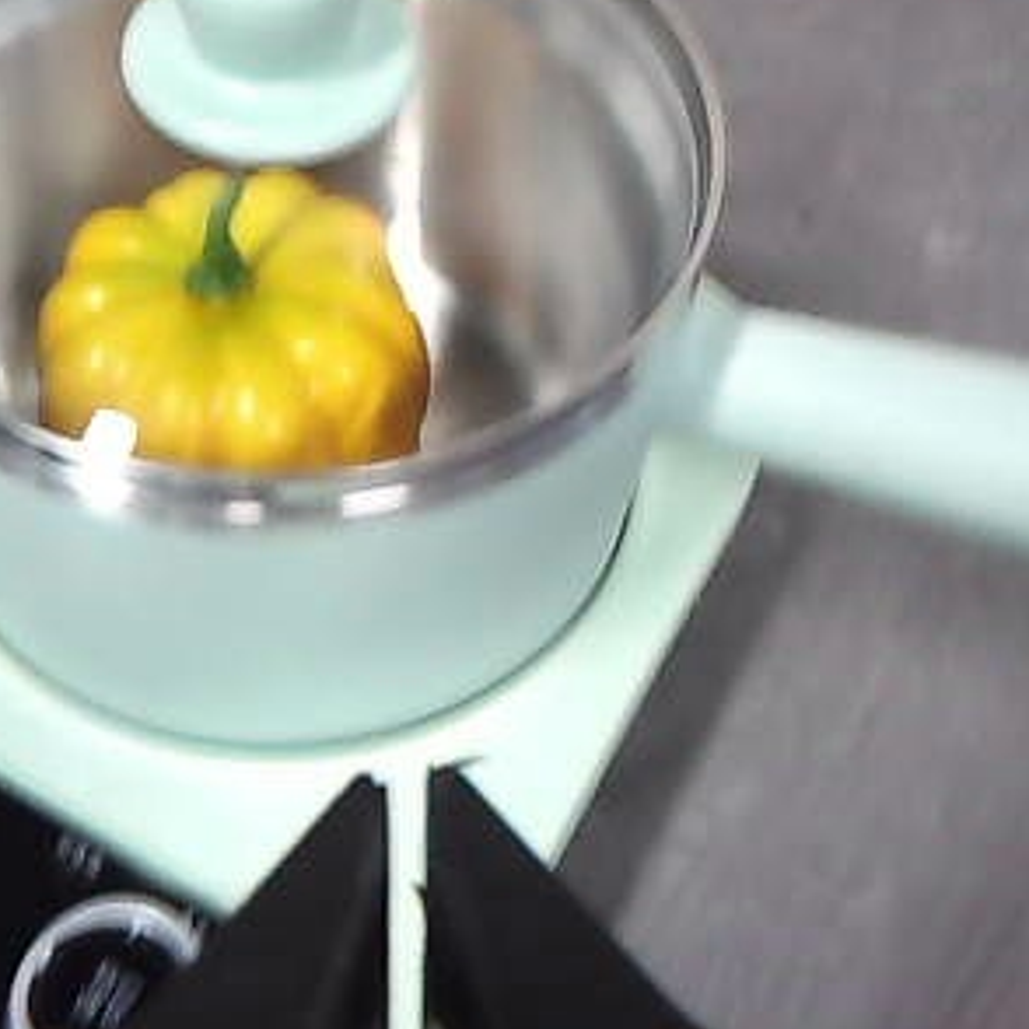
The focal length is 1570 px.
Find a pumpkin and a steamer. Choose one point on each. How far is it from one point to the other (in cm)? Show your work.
Pumpkin: pixel (236, 330), depth ≈ 30.3 cm
Steamer: pixel (271, 561), depth ≈ 25.1 cm
Difference across the image ≈ 4.2 cm
Depth difference = 30.3 - 25.1 = 5.2 cm
Total distance = √(difference across the image² + depth difference²) = √(4.2² + 5.2²) = 6.7 cm
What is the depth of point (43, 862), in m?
0.29
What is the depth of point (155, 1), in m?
0.27
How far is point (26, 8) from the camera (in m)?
0.31
